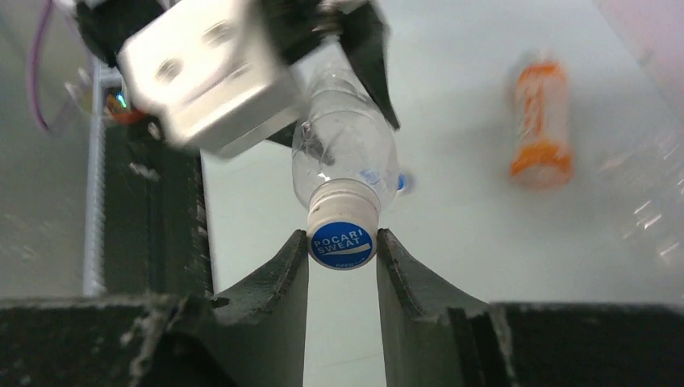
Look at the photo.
Which object, the orange bottle or the white cap, has more distance to the camera? Tell me briefly.
Answer: It's the orange bottle.
width of the white cap? Tell me briefly.
Answer: I'd estimate 1.1 in.
Please estimate how far the white cap located at column 343, row 219 lies from the orange bottle located at column 542, row 159. Tell me briefly.
Answer: The distance is about 14.4 in.
